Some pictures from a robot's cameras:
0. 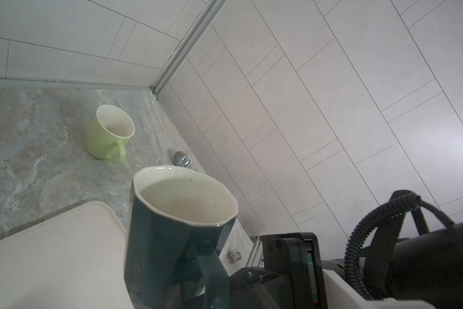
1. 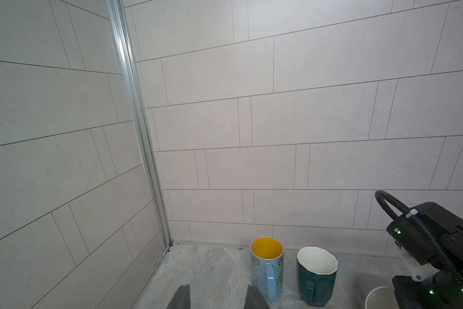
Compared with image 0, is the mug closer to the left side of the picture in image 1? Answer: no
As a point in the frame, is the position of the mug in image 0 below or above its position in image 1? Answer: above
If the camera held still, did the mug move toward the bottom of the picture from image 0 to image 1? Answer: yes
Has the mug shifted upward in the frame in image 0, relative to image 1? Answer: yes
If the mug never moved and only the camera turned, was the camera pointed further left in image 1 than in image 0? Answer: yes
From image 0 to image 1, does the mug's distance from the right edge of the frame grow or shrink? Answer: shrink
